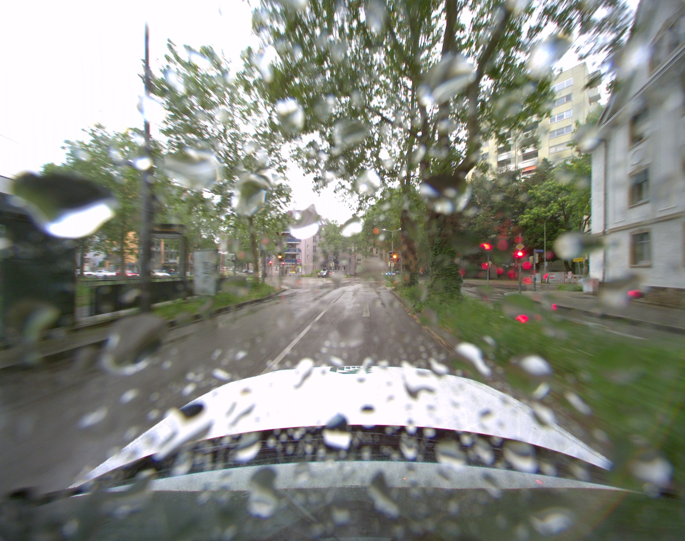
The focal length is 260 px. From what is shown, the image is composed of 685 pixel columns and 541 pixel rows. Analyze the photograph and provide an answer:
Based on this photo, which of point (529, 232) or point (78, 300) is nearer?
point (78, 300)

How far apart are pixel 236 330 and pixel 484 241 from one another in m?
43.7

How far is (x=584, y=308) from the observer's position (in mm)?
10790

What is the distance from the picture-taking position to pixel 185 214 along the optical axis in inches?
648

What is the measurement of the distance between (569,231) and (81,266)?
49.2 metres

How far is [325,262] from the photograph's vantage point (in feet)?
247

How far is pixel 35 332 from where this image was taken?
5041 millimetres

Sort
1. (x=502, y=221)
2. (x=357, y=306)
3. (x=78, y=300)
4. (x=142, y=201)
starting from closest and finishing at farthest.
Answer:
(x=78, y=300) < (x=142, y=201) < (x=357, y=306) < (x=502, y=221)

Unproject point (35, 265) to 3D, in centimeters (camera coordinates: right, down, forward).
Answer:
(-608, -6, 499)

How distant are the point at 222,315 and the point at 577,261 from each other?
28210 millimetres

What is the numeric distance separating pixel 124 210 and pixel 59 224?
26.7 meters

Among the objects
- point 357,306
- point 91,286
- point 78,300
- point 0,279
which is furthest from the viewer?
point 357,306

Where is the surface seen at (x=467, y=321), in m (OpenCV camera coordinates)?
(2.71, 1.18, 5.78)

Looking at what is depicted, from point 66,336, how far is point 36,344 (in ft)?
1.86

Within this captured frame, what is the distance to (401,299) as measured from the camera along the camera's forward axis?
1264 cm

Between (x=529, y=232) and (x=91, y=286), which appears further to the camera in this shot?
(x=529, y=232)

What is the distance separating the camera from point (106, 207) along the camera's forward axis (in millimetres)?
24242

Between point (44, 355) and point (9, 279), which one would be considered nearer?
point (44, 355)

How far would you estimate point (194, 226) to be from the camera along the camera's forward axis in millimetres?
54207

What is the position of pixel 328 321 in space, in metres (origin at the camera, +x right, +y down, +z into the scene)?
(-0.60, 1.60, 7.95)

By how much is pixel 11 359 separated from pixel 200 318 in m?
4.38

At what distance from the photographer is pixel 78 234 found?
5858 mm

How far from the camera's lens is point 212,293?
10163 millimetres
